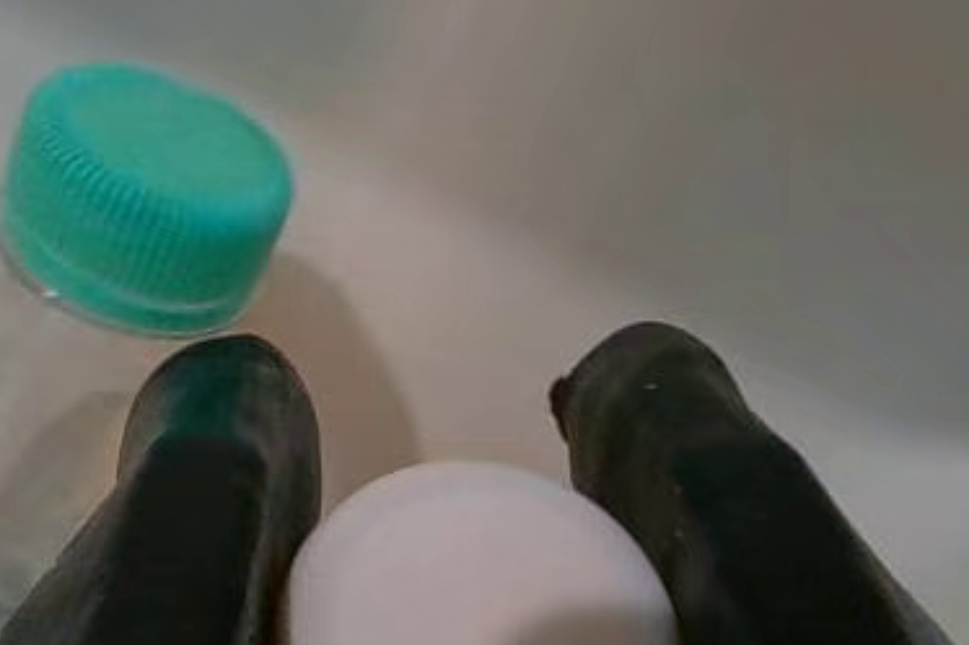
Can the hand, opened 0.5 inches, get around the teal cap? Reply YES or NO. NO
